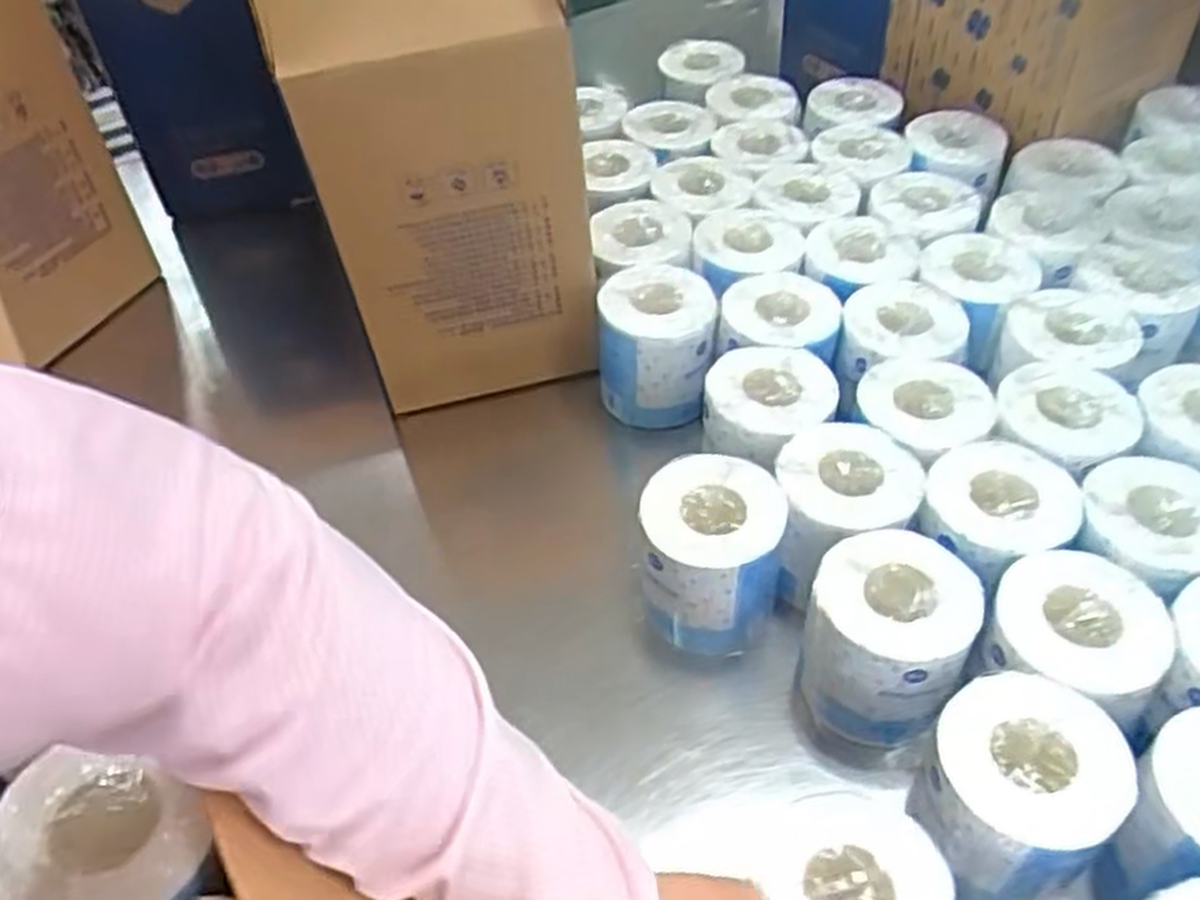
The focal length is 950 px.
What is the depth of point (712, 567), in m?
0.630
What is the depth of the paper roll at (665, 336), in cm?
83.0
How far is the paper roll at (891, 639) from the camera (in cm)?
61.3
